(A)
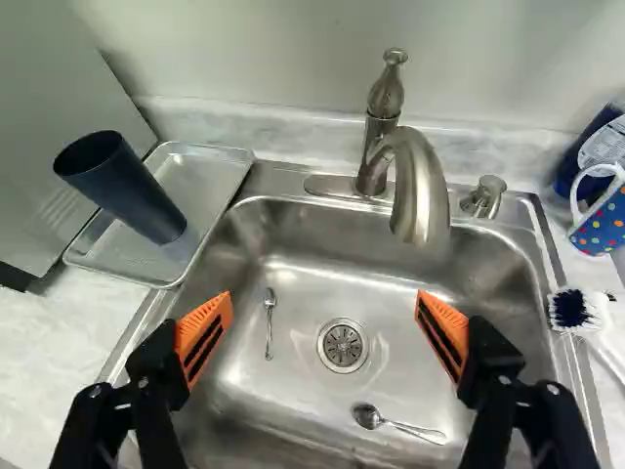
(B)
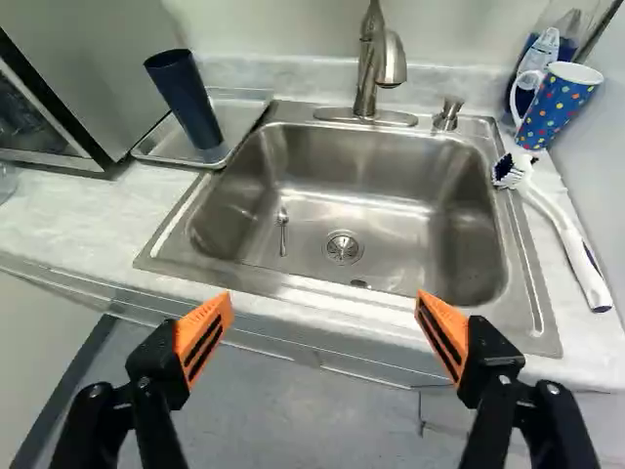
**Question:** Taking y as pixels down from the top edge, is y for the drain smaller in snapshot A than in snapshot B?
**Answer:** No

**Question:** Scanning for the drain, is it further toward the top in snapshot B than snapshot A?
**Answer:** Yes

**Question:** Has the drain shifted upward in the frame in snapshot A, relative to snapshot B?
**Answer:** No

